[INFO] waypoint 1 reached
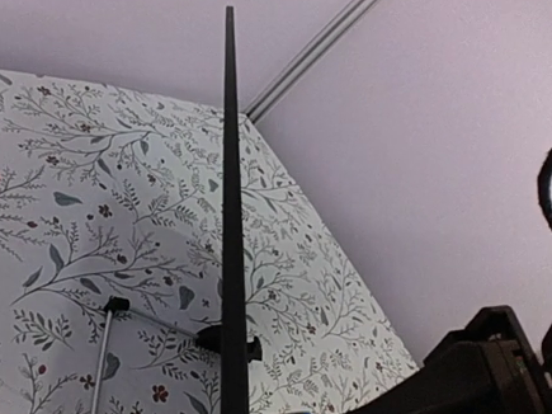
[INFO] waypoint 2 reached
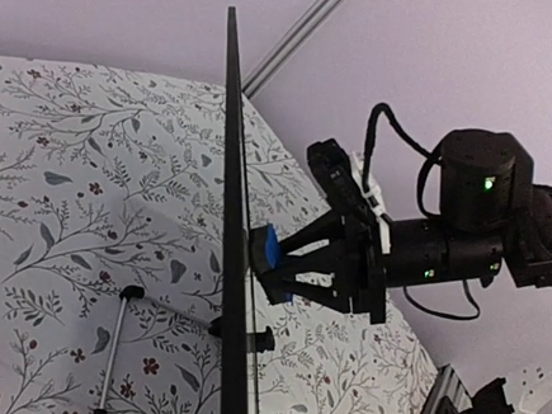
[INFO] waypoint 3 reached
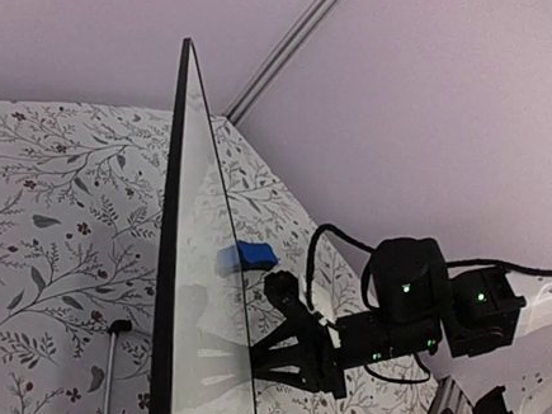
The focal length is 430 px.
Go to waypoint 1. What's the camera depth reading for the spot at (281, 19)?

About 74.9 cm

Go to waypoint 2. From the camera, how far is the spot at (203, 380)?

About 37.8 cm

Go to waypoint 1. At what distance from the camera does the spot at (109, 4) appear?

About 50.0 cm

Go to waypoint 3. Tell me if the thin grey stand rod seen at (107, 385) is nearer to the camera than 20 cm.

Nope

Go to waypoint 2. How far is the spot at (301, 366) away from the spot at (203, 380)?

About 14.9 cm

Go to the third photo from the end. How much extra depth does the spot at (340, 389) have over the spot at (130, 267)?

About 12.3 cm

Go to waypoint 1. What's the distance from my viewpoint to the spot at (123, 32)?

About 55.6 cm

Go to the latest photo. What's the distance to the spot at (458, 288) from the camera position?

About 39.9 cm

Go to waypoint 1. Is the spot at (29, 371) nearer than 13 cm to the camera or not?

Nope

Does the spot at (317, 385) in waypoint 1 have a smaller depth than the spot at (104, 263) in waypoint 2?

Nope

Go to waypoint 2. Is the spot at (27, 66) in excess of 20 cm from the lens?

Yep

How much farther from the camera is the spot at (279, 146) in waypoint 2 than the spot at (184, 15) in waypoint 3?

22.1 cm

